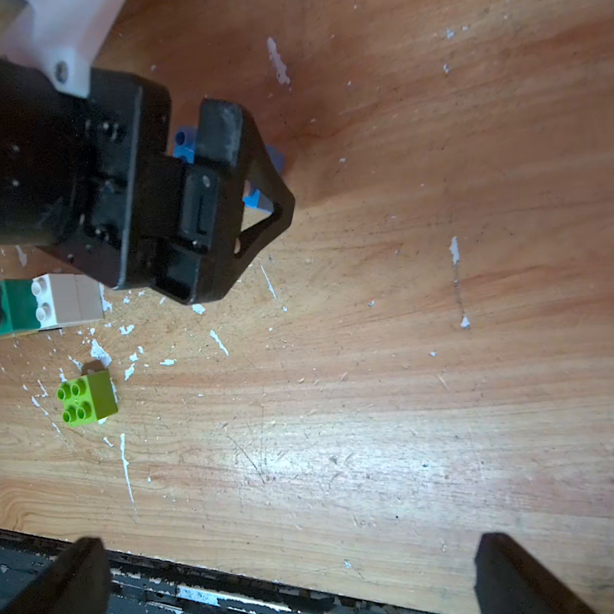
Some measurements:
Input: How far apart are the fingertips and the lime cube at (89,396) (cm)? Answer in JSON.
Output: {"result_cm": 24.4}
